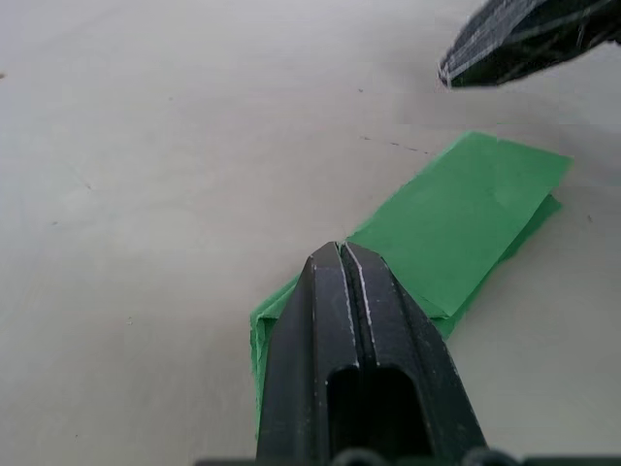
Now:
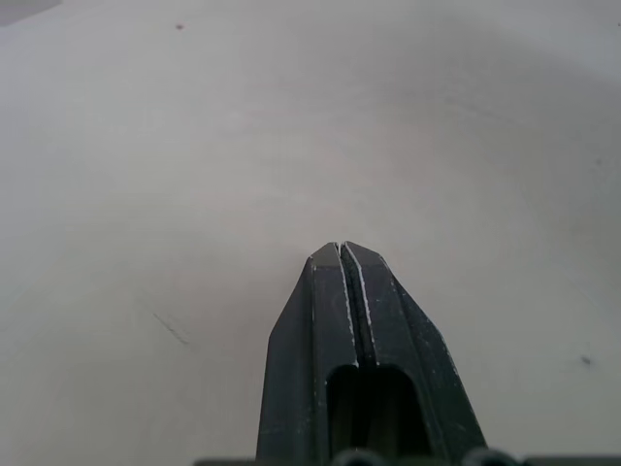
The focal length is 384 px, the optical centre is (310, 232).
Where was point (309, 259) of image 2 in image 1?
on the gripper
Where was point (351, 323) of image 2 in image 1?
on the gripper
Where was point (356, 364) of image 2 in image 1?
on the gripper
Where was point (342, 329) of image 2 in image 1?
on the gripper
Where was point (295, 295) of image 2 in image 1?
on the gripper
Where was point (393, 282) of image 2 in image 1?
on the gripper
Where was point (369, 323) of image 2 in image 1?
on the gripper
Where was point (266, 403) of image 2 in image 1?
on the gripper
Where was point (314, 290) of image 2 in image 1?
on the gripper
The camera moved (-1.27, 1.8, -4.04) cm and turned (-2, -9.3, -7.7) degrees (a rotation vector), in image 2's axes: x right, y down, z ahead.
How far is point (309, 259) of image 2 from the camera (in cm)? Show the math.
Match in image 1: it moves with the camera, so can't triangulate
Estimated depth ≈ 8.1 cm
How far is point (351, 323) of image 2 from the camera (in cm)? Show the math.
Match in image 1: it moves with the camera, so can't triangulate
Estimated depth ≈ 6.5 cm
